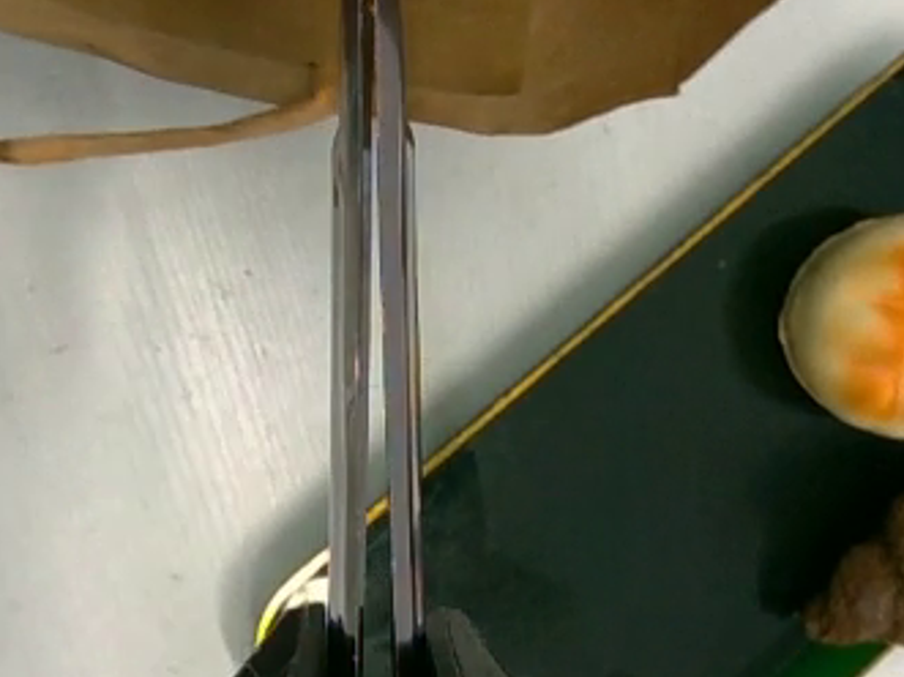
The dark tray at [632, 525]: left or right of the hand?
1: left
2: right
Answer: 2
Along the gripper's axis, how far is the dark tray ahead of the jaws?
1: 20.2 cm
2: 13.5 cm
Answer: 2
